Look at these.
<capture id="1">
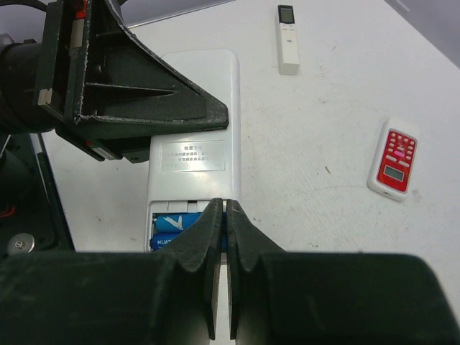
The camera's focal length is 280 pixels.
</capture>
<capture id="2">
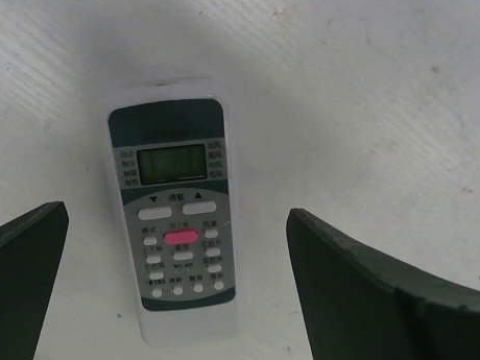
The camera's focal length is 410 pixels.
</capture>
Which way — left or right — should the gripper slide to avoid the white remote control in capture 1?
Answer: left
